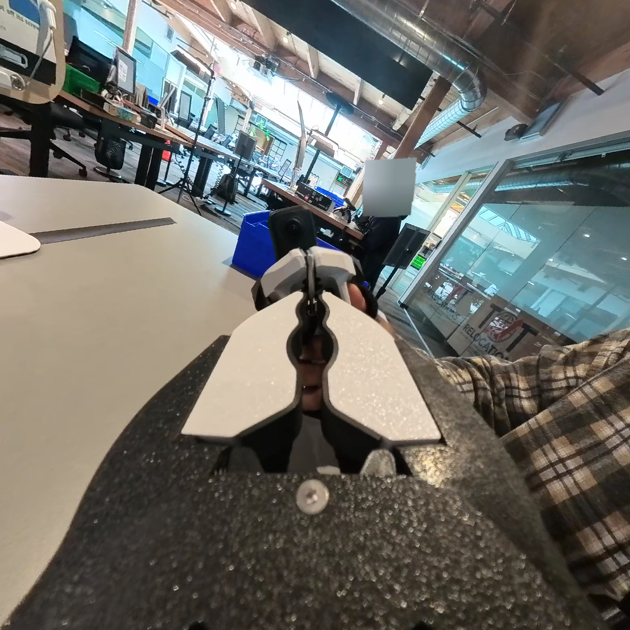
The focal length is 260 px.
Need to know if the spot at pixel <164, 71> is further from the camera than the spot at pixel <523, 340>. yes
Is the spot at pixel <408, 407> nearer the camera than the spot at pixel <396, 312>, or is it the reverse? Out of the spot at pixel <408, 407> and the spot at pixel <396, 312>, closest to the camera is the spot at pixel <408, 407>.
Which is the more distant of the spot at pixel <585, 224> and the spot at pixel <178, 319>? From the camera's viewpoint, the farther of the spot at pixel <585, 224> and the spot at pixel <178, 319> is the spot at pixel <585, 224>.
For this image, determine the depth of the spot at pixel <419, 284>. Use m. The z-distance from the camera to the spot at pixel <419, 284> is 4.26 m.
